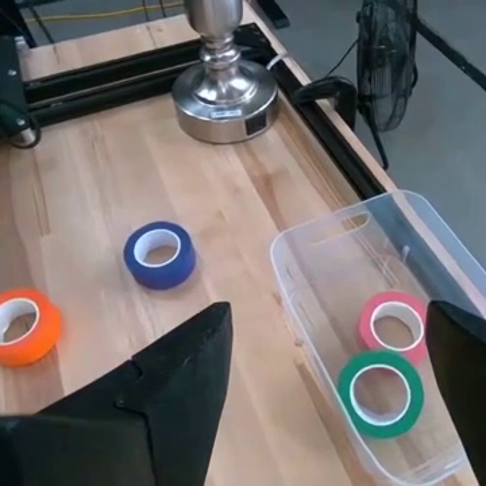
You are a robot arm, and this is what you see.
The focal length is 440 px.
Query: Suppose the blue roll at 165,276 and the green roll at 386,425 swapped positions. From the camera's view, which side of the green roll at 386,425 would the blue roll at 165,276 sit on, right or left? Return JSON.
Result: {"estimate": "right"}
Query: Which side of the image centre has room free of the blue roll at 165,276, left or right? Return JSON.
Result: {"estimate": "right"}
Query: Should someone behind the camera, looking the same way, grab the green roll at 386,425 with their left or right hand if they want to reach across their body? Return JSON.
Result: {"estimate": "left"}
